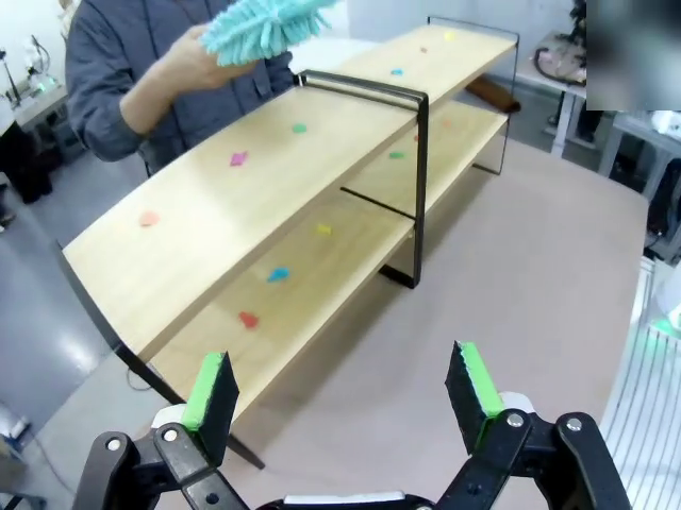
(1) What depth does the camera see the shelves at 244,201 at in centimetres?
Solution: About 34.7 cm
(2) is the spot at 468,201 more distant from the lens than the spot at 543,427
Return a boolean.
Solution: True
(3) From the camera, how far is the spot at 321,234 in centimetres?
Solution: About 57.0 cm
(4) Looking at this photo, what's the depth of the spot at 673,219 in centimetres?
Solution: About 159.8 cm
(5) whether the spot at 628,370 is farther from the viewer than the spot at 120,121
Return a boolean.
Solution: True
